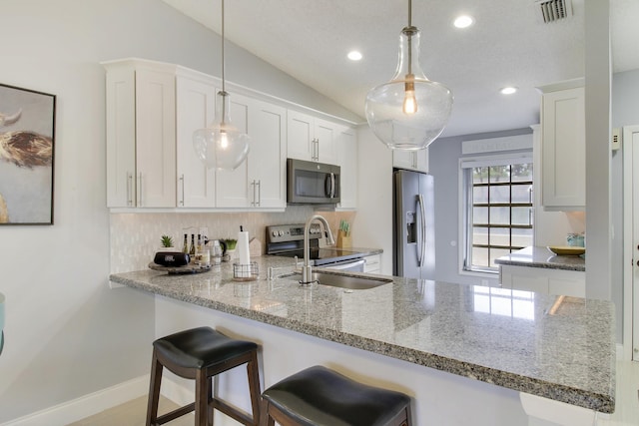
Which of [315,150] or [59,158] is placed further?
[315,150]

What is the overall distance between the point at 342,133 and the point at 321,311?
2985mm

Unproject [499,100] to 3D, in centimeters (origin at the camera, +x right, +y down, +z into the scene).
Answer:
(193, -121, 394)

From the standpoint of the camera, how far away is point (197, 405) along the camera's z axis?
1.67 m

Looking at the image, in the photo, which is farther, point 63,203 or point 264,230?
point 264,230

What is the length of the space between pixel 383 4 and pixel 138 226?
2368 mm

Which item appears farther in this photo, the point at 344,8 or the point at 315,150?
the point at 315,150

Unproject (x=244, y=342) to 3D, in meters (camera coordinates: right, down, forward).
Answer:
(-0.38, 0.65, 1.84)

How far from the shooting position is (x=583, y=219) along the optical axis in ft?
12.5

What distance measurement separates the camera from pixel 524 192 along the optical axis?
16.7ft

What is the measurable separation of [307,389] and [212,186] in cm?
188

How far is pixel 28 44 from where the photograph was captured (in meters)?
2.24

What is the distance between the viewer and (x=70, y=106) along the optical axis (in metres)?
2.41

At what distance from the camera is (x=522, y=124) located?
474 centimetres

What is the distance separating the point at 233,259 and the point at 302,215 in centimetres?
115

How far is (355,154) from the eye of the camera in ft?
14.3

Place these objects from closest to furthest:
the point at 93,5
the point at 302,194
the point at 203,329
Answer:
1. the point at 203,329
2. the point at 93,5
3. the point at 302,194

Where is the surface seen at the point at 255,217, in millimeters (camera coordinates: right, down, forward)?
(-629, 49, 3594)

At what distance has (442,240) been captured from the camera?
556 cm

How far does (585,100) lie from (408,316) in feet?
5.96

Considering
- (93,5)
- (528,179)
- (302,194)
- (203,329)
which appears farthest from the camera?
(528,179)

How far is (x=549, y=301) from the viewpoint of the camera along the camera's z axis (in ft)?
5.37

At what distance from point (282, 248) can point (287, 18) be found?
6.98ft
